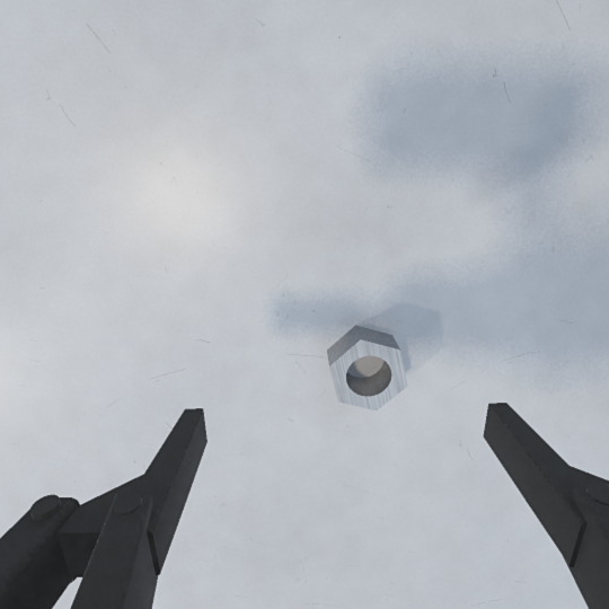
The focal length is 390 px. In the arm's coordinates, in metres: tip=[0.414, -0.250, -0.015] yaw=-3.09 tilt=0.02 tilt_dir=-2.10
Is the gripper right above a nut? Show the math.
Nut: pixel (374, 384)
Going straight down, the gripper lands at: (326, 317)
Offset right in the picture ≈ 0.022 m
Offset up in the picture ≈ -0.031 m
Picture right, in the arm's axes = (cos(yaw), sin(yaw)) = (cos(-3.09), sin(-3.09)) = (-0.999, -0.052)
Picture up, in the arm's axes = (-sin(yaw), cos(yaw)) = (0.052, -0.999)
Move = offset right × picture right + offset up × picture up = 0.022 × (-0.999, -0.052) + (-0.031) × (0.052, -0.999) = (-0.024, 0.030) m
Goal = tip + move = (0.414, -0.250) + (-0.024, 0.030) = (0.390, -0.220) m
Distance to move = √((-0.024)² + 0.030²) = 0.038 m
Lined up (within 0.02 m)? 0.038 ≥ 0.02, so no
